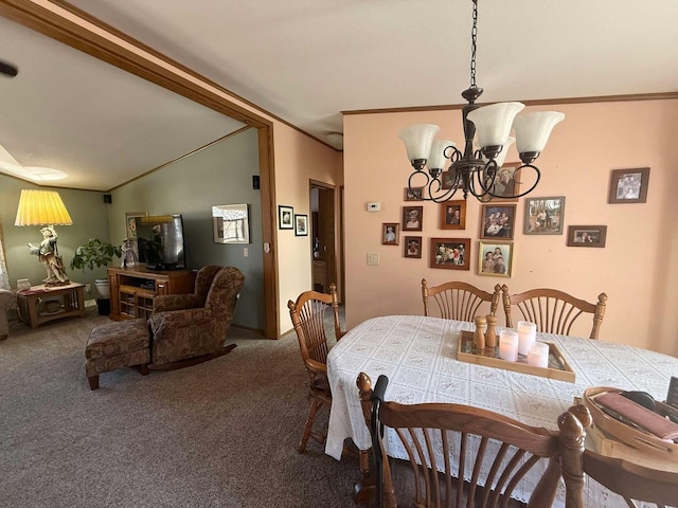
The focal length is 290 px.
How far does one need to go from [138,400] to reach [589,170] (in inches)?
162

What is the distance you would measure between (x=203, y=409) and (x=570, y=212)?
3350 millimetres

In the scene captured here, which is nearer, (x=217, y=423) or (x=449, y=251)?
(x=217, y=423)

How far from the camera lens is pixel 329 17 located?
156 centimetres

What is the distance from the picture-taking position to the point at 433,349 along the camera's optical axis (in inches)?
59.2

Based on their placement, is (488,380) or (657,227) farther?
(657,227)

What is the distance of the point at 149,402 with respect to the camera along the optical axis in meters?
2.28

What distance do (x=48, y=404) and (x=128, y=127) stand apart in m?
2.77

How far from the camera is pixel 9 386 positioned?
2.51 m

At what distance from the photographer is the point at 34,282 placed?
4512 mm

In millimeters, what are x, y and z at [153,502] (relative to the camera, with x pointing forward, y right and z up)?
(1467, -950, -1269)

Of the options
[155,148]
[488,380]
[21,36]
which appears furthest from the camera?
[155,148]

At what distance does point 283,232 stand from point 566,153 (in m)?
2.84

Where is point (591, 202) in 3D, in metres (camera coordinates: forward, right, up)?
(2.35, 2.07, 0.42)

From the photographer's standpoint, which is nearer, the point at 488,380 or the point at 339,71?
the point at 488,380

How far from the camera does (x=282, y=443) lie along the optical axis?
184cm

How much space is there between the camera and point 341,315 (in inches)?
176

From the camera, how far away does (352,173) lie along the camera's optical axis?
289 cm

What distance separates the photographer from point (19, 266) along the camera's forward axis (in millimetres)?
4328

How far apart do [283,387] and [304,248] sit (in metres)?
1.97

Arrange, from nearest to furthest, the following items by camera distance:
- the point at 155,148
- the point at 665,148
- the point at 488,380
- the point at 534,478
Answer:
the point at 534,478, the point at 488,380, the point at 665,148, the point at 155,148

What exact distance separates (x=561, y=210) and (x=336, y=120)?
2334mm

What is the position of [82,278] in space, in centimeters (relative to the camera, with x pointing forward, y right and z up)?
(509, -456, -44)
